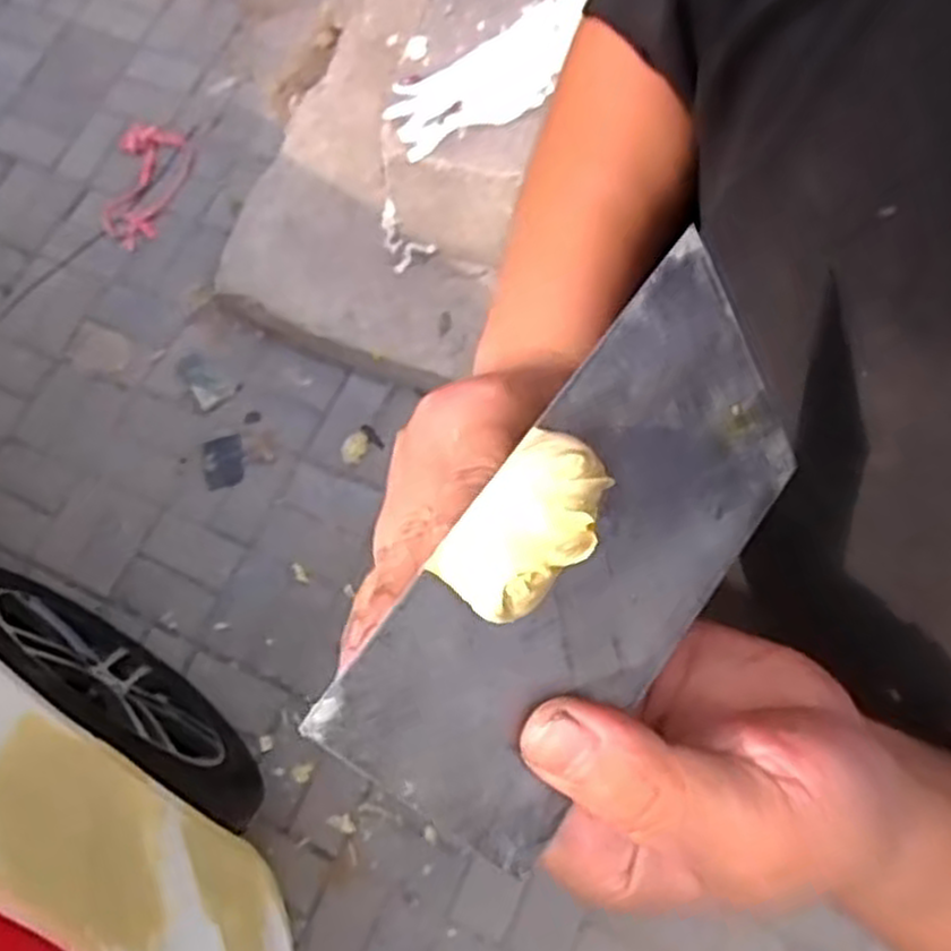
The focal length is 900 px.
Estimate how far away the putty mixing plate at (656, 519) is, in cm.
21.0
